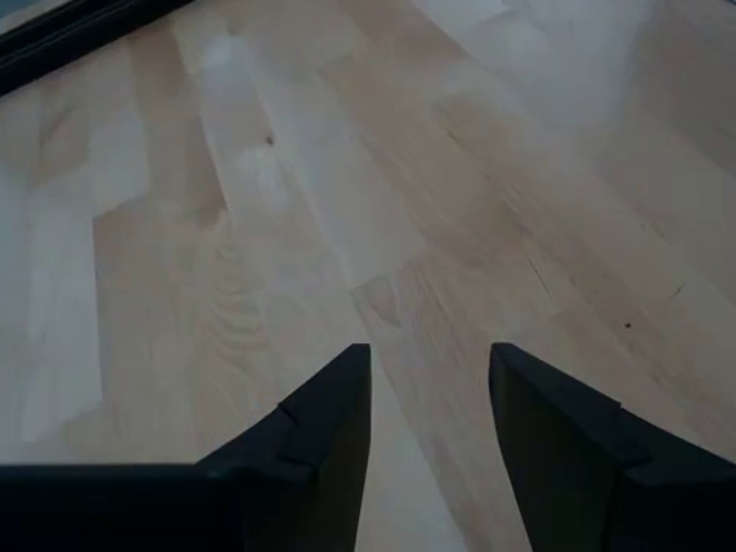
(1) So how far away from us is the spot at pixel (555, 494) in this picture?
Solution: The distance from the camera to the spot at pixel (555, 494) is 7 centimetres.
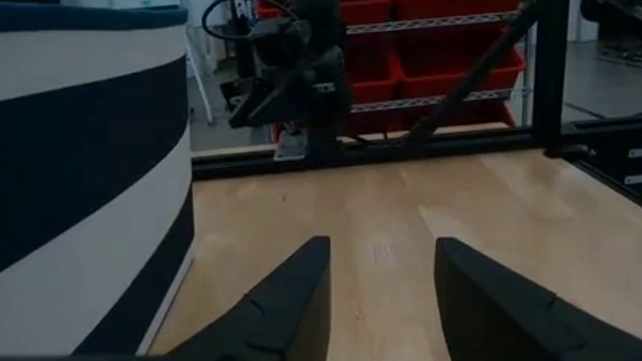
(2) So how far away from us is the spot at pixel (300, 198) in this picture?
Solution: The distance from the camera to the spot at pixel (300, 198) is 66 centimetres.
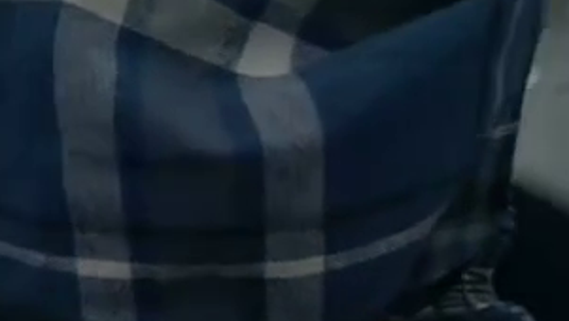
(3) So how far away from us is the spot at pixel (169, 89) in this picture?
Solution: The distance from the camera to the spot at pixel (169, 89) is 7 centimetres.
